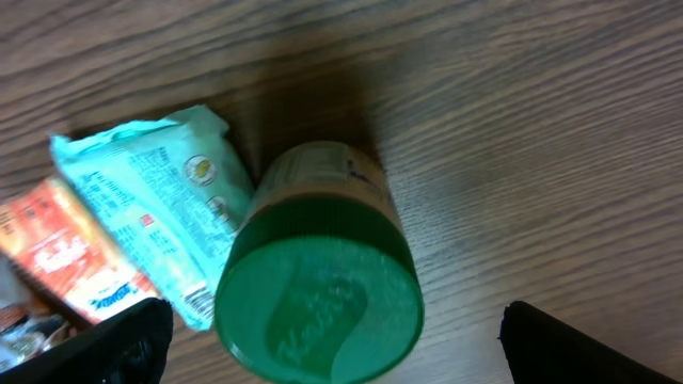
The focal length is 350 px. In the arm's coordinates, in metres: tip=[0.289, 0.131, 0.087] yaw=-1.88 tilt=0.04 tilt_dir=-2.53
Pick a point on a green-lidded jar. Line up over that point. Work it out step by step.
Green-lidded jar: at (318, 307)
Going straight down, the gripper lands at: (337, 295)
Gap right in the picture ≈ -0.005 m
Gap up in the picture ≈ -0.005 m
Picture right, in the arm's axes = (cos(yaw), sin(yaw)) = (cos(-1.88), sin(-1.88)) = (-0.304, -0.953)
Picture up, in the arm's axes = (-sin(yaw), cos(yaw)) = (0.953, -0.304)
Move = gap right · picture right + gap up · picture up = -0.005 · (-0.304, -0.953) + (-0.005) · (0.953, -0.304) = (-0.003, 0.006) m
New position = tip + move = (0.289, 0.131) + (-0.003, 0.006) = (0.286, 0.137) m
Distance to move = √((-0.003)² + 0.006²) = 0.007 m
Lined up before moving (within 0.02 m)? 0.007 < 0.02, so yes
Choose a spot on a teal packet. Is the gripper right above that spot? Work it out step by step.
Teal packet: at (147, 201)
Going straight down, the gripper lands at: (337, 295)
Gap right in the picture ≈ -0.081 m
Gap up in the picture ≈ 0.003 m
Picture right, in the arm's axes = (cos(yaw), sin(yaw)) = (cos(-1.88), sin(-1.88)) = (-0.304, -0.953)
Picture up, in the arm's axes = (-sin(yaw), cos(yaw)) = (0.953, -0.304)
Move = gap right · picture right + gap up · picture up = -0.081 · (-0.304, -0.953) + 0.003 · (0.953, -0.304) = (0.027, 0.076) m
New position = tip + move = (0.289, 0.131) + (0.027, 0.076) = (0.316, 0.207) m
Distance to move = √(0.027² + 0.076²) = 0.081 m
Lined up (within 0.02 m)? 0.081 ≥ 0.02, so no
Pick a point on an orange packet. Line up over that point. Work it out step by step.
Orange packet: at (51, 254)
Going straight down, the gripper lands at: (337, 295)
Gap right in the picture ≈ -0.134 m
Gap up in the picture ≈ -0.026 m, ignoring height (the point only appears above the landing spot because of the viewpoint)
Picture right, in the arm's axes = (cos(yaw), sin(yaw)) = (cos(-1.88), sin(-1.88)) = (-0.304, -0.953)
Picture up, in the arm's axes = (-sin(yaw), cos(yaw)) = (0.953, -0.304)
Move = gap right · picture right + gap up · picture up = -0.134 · (-0.304, -0.953) + (-0.026) · (0.953, -0.304) = (0.016, 0.136) m
New position = tip + move = (0.289, 0.131) + (0.016, 0.136) = (0.305, 0.267) m
Distance to move = √(0.016² + 0.136²) = 0.137 m
Lined up before moving (within 0.02 m)? 0.137 ≥ 0.02, so no
